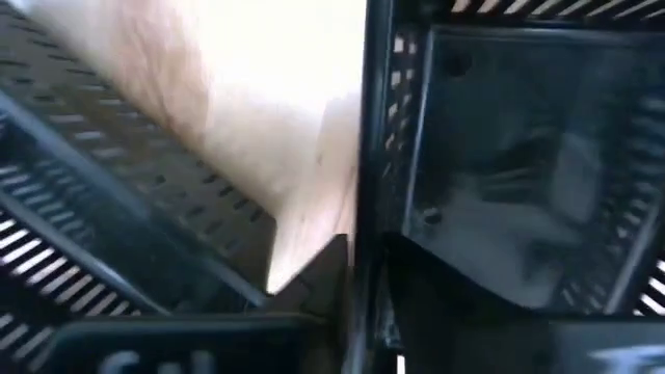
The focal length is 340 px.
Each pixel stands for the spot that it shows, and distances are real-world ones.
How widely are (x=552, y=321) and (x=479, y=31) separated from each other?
92mm

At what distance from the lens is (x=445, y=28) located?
0.333ft

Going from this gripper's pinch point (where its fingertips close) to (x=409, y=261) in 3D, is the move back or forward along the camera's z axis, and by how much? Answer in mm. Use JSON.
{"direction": "back", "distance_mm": 27}

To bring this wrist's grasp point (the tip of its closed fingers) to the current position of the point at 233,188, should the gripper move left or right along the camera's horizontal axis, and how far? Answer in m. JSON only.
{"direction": "left", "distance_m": 0.051}

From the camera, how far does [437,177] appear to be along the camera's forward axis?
117 mm

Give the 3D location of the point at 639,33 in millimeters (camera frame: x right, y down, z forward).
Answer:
(87, -45, 95)

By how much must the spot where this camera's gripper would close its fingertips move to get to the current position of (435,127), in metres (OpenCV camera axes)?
(0.023, -0.040, 0.002)

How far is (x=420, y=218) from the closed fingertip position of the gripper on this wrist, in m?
0.027

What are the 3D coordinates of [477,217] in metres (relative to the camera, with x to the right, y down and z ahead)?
(0.051, 0.010, 0.121)

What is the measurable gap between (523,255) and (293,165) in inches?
3.61

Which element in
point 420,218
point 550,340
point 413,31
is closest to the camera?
point 550,340

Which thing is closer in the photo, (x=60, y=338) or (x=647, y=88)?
(x=60, y=338)

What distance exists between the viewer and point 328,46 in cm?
11.2

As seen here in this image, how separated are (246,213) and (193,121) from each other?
41mm

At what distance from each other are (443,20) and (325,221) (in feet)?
0.267

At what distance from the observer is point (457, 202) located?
12.0 cm

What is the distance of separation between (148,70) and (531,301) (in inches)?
6.72

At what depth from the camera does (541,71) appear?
102mm

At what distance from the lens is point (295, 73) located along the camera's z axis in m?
0.117

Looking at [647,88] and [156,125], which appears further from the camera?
[156,125]

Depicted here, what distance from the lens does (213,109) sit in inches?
4.97

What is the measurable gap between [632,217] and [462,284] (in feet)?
0.283

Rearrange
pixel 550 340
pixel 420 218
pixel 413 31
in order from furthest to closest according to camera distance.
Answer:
pixel 420 218
pixel 413 31
pixel 550 340

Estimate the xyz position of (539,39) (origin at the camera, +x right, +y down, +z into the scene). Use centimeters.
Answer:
(6.1, -4.5, 9.9)

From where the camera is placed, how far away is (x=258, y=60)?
0.384 feet

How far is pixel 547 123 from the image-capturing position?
107 millimetres
